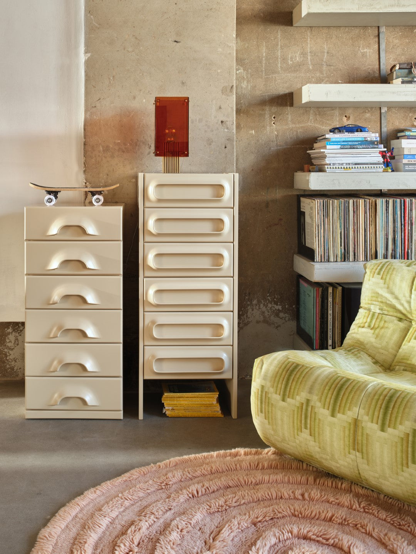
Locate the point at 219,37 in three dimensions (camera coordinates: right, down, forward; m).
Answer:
(0.06, -1.21, 2.83)

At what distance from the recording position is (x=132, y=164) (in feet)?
9.47

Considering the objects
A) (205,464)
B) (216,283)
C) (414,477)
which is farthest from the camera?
(216,283)

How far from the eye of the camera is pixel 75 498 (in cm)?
185

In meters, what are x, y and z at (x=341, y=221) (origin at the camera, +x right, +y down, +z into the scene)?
(0.64, -0.27, 2.69)

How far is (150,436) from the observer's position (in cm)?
237

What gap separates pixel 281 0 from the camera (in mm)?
2938

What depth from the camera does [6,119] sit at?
2.79 metres

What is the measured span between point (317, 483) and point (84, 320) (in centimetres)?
121

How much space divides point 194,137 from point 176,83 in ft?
0.92

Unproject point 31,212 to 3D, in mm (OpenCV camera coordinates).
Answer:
(-773, -282, 2439)

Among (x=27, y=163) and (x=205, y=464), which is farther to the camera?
(x=27, y=163)

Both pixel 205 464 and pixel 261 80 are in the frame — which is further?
pixel 261 80

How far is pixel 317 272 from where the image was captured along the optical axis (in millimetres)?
2668

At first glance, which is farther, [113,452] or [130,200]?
[130,200]

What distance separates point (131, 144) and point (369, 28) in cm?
139

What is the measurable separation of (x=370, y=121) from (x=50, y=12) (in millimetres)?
1730

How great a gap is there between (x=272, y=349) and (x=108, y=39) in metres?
1.85

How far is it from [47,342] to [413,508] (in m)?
1.61

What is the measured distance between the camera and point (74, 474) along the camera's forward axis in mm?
2023

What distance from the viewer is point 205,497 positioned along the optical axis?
181cm

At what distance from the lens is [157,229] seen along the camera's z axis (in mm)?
2504

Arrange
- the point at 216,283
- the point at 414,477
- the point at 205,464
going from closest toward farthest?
the point at 414,477 → the point at 205,464 → the point at 216,283
